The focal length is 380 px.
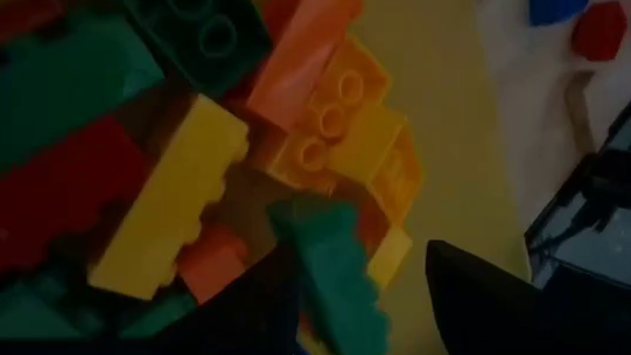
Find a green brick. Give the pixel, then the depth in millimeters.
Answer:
[335, 272], 122 millimeters

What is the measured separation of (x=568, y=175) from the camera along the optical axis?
33.9 cm

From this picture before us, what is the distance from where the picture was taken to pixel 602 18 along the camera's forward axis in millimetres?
276

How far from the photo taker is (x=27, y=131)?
0.312 feet

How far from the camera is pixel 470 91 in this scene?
23.7 cm

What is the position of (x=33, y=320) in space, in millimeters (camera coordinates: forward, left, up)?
(106, 79, -40)

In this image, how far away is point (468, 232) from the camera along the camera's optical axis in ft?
0.895

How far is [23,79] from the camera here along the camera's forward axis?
92mm

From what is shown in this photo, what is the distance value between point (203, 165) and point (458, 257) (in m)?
0.079

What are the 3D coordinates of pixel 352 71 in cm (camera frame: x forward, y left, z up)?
(14.5, -1.4, 4.0)

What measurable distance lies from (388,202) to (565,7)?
7.70 inches

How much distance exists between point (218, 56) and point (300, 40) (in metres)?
0.029

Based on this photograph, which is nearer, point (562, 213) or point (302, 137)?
point (302, 137)

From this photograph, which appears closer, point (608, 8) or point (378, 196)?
point (378, 196)

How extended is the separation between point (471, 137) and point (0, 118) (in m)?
0.238

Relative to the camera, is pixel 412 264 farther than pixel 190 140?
Yes

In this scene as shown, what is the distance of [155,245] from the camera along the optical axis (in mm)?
117

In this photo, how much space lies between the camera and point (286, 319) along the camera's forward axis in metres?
0.083
